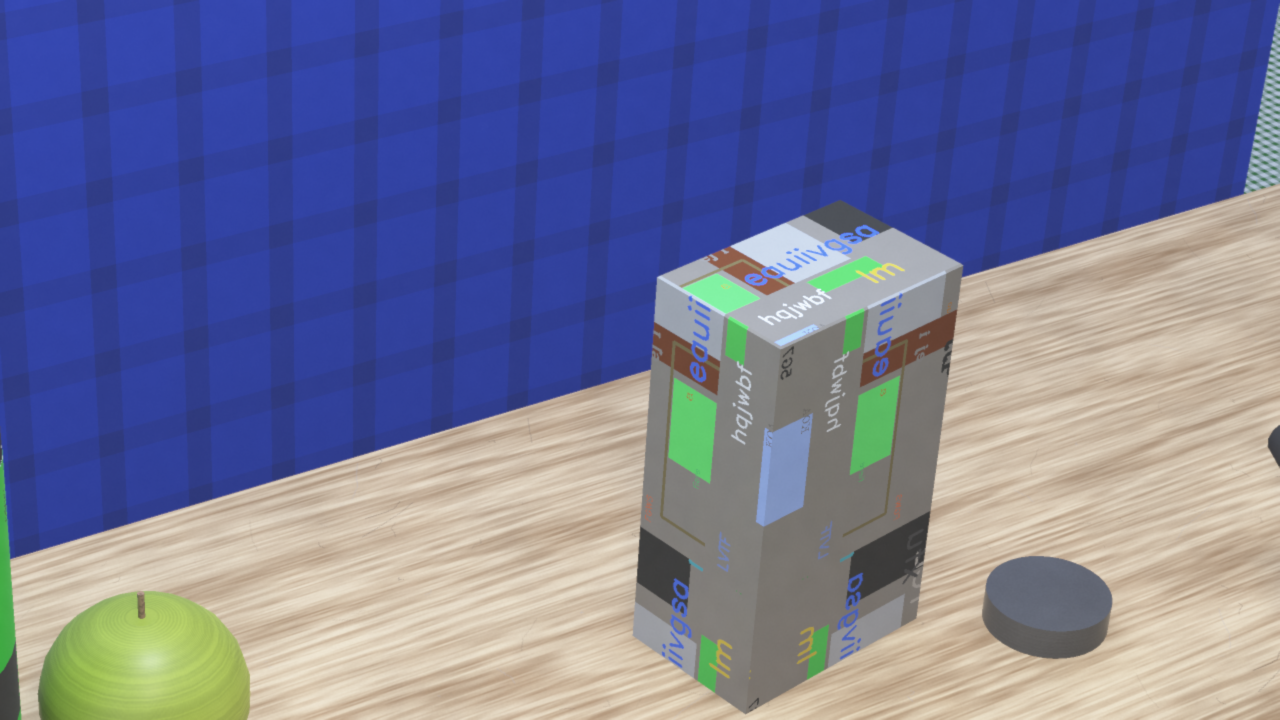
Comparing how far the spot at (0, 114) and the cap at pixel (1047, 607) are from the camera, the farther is the spot at (0, 114).
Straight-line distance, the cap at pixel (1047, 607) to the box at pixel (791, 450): 16 centimeters.
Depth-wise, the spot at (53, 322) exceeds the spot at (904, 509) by 32 centimeters.
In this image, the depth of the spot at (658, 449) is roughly 107 centimeters.
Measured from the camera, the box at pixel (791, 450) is 103 centimeters away.
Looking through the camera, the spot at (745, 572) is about 106 centimeters away.
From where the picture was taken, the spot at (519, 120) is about 152 centimeters away.
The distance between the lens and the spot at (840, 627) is 111 centimeters.
